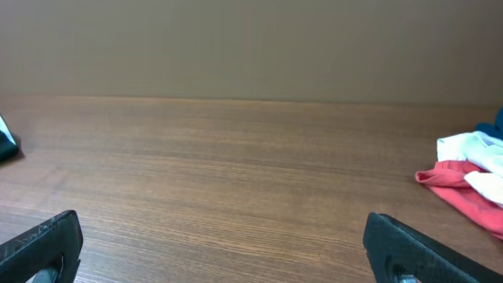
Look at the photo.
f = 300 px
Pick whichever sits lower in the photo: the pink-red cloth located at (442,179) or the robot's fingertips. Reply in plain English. The robot's fingertips are lower in the photo.
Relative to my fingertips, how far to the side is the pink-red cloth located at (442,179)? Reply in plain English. The lateral move that lines the hand up with the pink-red cloth located at (442,179) is 0.255m to the right.
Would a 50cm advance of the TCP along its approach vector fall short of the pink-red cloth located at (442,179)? no
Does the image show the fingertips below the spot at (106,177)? Yes.
